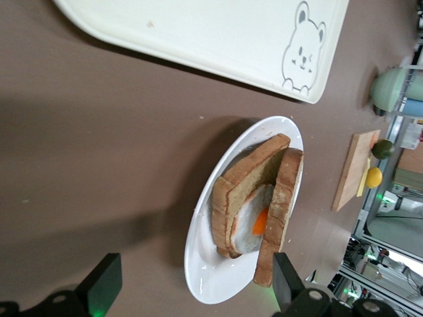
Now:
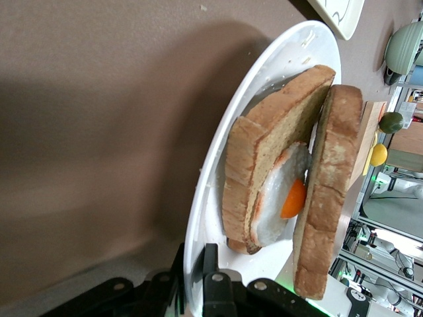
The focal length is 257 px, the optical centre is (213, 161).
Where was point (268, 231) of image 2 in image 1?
[244, 243]
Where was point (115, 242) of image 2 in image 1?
[149, 245]
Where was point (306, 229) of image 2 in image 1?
[262, 242]
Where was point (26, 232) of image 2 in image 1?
[113, 237]
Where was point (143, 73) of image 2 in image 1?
[169, 157]
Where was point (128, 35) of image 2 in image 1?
[162, 142]
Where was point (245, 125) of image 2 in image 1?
[221, 182]
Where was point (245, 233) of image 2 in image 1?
[227, 243]
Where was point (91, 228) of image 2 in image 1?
[138, 236]
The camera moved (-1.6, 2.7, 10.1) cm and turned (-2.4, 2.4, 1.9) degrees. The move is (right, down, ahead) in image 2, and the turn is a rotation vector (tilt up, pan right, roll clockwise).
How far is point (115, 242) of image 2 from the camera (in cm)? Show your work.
Same point in image 1: (149, 245)
Lens distortion: small
Without the rotation = (149, 245) rotated by (2.4, -2.4, -1.9) degrees = (141, 236)
Shift in x = 141 - 115 = 26 px
Pixels from centre = 141 - 213 = -72 px
Depth = (focal length * move right - pixels from centre * move ahead) / shift = (257 * (-1.6) - (-72) * 10.1) / 26 = (-411.2 - (-727.2)) / 26 = 316 / 26 = 12.2 cm
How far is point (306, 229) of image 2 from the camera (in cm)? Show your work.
Same point in image 1: (262, 242)
Lens distortion: small
Without the rotation = (262, 242) rotated by (2.4, -2.4, -1.9) degrees = (253, 228)
Shift in x = 253 - 306 = -53 px
Pixels from centre = 253 - 213 = 40 px
Depth = (focal length * move right - pixels from centre * move ahead) / shift = (257 * (-1.6) - 40 * 10.1) / (-53) = (-411.2 - 404) / (-53) = -815.2 / (-53) = 15.4 cm
